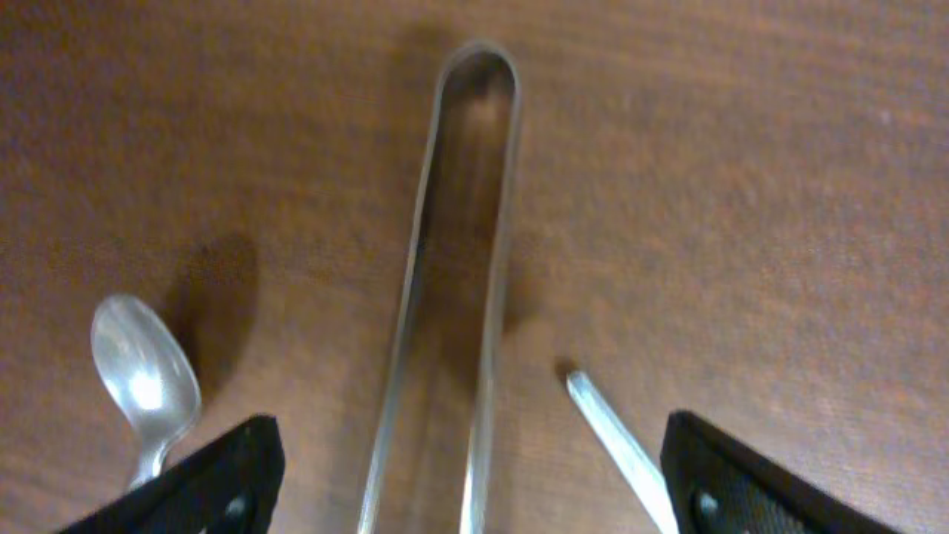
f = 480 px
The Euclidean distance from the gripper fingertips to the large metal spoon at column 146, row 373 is 86 mm.
